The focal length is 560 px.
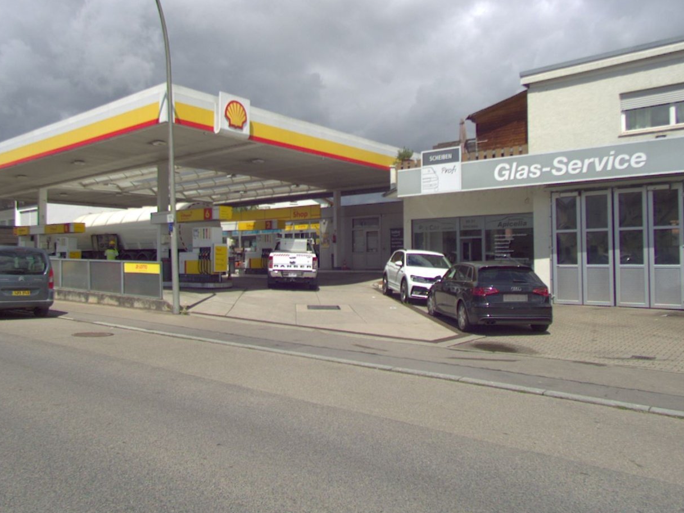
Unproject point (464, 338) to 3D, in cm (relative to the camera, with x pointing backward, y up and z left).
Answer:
(-1091, -151, -230)

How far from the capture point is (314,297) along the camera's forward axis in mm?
18584

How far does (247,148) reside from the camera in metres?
19.0

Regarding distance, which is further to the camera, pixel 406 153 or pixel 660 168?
pixel 406 153

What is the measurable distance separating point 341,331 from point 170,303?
529 centimetres

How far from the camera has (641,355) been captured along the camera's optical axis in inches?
365

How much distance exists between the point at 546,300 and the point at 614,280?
24.1 ft

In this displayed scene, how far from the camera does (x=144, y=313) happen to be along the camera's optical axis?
1497cm

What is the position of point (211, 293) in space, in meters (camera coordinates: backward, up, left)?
(-18.96, -1.22, 4.51)

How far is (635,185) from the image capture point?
55.4 ft

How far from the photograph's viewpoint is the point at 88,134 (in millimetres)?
17624

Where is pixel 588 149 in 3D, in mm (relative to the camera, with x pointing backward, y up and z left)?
(-16630, 2995, -7049)

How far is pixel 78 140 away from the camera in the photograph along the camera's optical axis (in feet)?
58.9

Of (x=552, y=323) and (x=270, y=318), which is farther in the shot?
(x=270, y=318)

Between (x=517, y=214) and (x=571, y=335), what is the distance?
9.21 meters

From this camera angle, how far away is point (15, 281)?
13.1 meters

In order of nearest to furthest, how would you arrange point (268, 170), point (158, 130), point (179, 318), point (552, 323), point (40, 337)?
point (40, 337)
point (552, 323)
point (179, 318)
point (158, 130)
point (268, 170)

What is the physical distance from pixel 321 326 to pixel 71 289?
34.1ft

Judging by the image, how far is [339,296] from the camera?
19292 millimetres

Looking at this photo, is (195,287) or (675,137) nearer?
(675,137)

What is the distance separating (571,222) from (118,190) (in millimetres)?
24233

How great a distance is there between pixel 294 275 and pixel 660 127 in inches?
473

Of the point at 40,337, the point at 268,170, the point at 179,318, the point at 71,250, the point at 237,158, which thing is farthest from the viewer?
the point at 71,250
